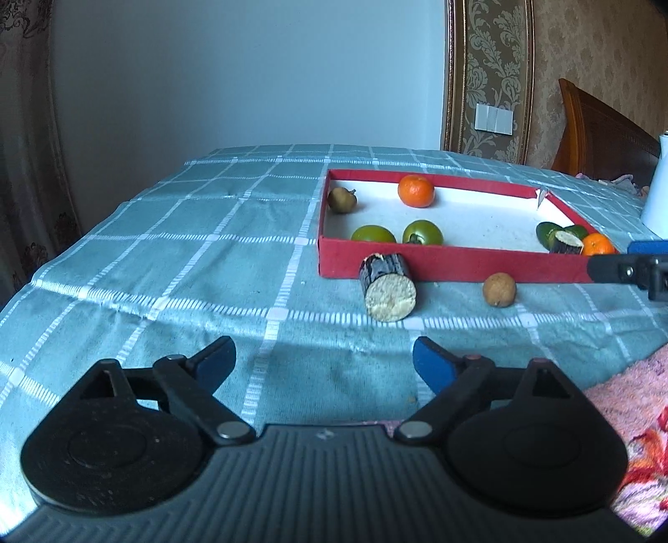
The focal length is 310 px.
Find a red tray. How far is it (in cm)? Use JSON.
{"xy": [451, 262], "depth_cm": 21.9}
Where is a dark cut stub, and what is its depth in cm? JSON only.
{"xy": [388, 287], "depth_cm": 19.1}
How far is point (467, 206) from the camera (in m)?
0.37
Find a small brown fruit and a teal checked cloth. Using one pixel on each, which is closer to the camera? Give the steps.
Small brown fruit: at (341, 199), depth ≈ 32.3 cm
Teal checked cloth: at (188, 259), depth ≈ 26.2 cm
Compare the depths: 26.2 < 32.3
Closer to the camera: teal checked cloth
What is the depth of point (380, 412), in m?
0.14
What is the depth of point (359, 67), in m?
0.78
